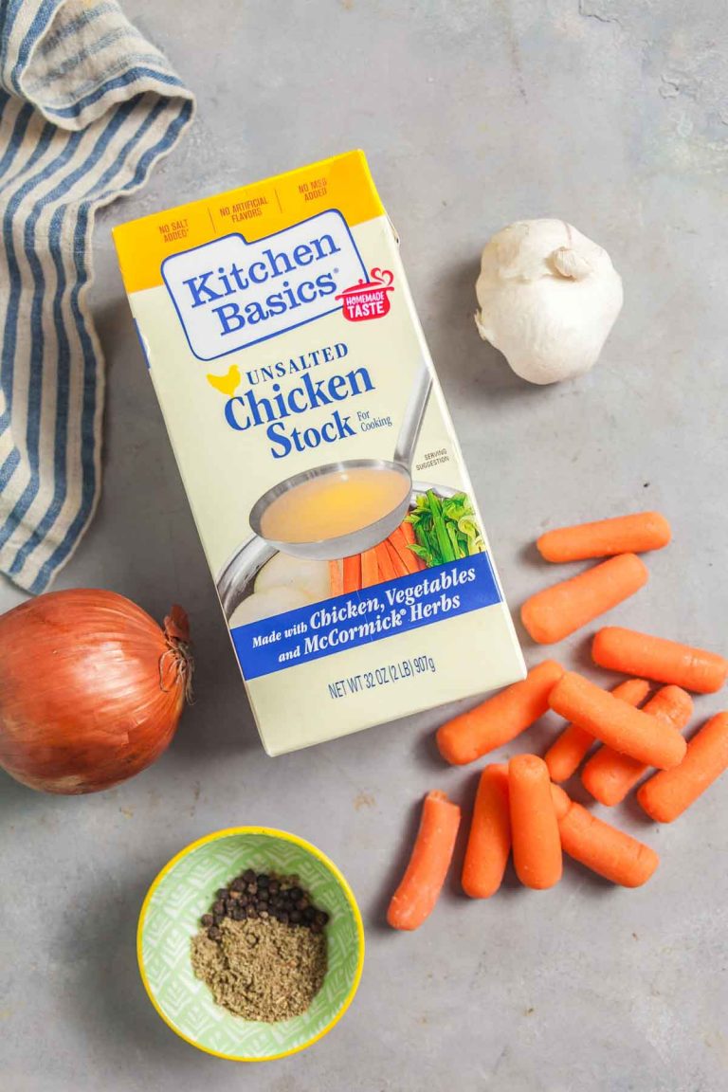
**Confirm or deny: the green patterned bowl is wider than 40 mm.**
yes

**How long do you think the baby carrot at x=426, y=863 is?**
around 54 mm

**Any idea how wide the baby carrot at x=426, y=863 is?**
around 15 mm

